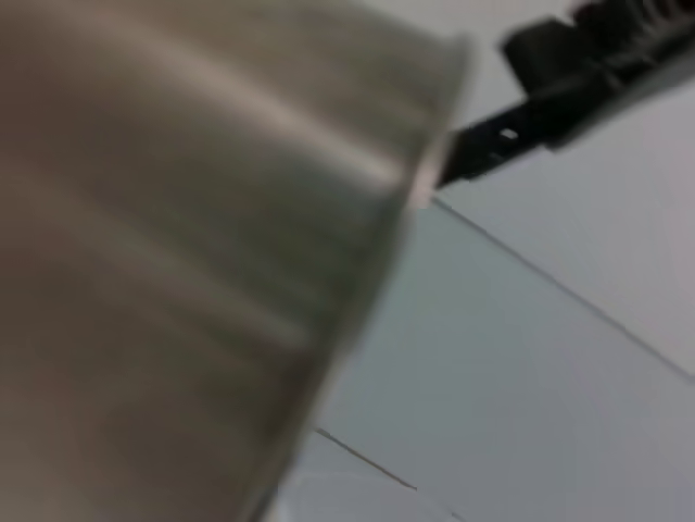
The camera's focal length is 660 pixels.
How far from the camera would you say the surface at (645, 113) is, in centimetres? 66.7 cm.
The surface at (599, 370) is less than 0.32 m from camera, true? No.
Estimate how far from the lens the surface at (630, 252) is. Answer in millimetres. 770 mm.
